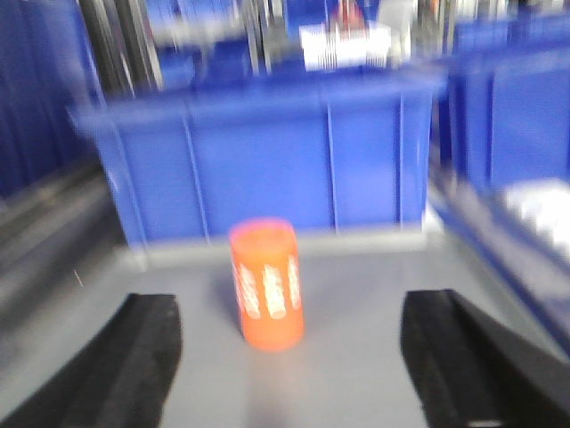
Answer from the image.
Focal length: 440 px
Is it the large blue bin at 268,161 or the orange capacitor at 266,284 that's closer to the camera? orange capacitor
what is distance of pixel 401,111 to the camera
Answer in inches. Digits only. 16.0
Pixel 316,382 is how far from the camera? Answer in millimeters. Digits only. 281
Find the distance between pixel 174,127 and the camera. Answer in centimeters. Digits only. 42.4
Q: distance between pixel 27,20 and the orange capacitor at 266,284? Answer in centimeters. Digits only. 73.3
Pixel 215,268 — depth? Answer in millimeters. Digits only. 433
